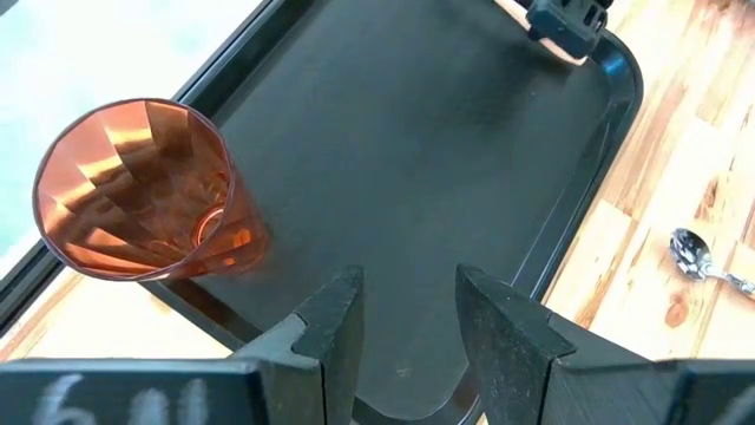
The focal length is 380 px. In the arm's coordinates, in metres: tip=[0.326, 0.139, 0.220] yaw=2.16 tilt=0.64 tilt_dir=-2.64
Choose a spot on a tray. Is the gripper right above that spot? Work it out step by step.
Tray: at (422, 137)
Where the gripper would land: (376, 314)
Gap right in the image ≈ 0.045 m
Gap up in the image ≈ 0.166 m
Image right, in the arm's axes = (cos(yaw), sin(yaw)) = (cos(2.16), sin(2.16)) = (-0.556, 0.831)
Image up, in the arm's axes = (-sin(yaw), cos(yaw)) = (-0.831, -0.556)
Move = gap right × image right + gap up × image up = 0.045 × (-0.556, 0.831) + 0.166 × (-0.831, -0.556) = (-0.163, -0.055) m
Goal = tip + move = (0.326, 0.139) + (-0.163, -0.055) = (0.163, 0.084) m
Distance to move = √((-0.163)² + (-0.055)²) = 0.172 m
Lined up (within 0.02 m)? 0.172 ≥ 0.02, so no
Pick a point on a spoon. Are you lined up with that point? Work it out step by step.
Spoon: at (690, 252)
Where the gripper would land: (376, 314)
Gap right in the image ≈ 0.295 m
Gap up in the image ≈ 0.055 m
Image right, in the arm's axes = (cos(yaw), sin(yaw)) = (cos(2.16), sin(2.16)) = (-0.556, 0.831)
Image up, in the arm's axes = (-sin(yaw), cos(yaw)) = (-0.831, -0.556)
Move = gap right × image right + gap up × image up = 0.295 × (-0.556, 0.831) + 0.055 × (-0.831, -0.556) = (-0.210, 0.215) m
Goal = tip + move = (0.326, 0.139) + (-0.210, 0.215) = (0.116, 0.354) m
Distance to move = √((-0.210)² + 0.215²) = 0.301 m
Lined up (within 0.02 m)? 0.301 ≥ 0.02, so no
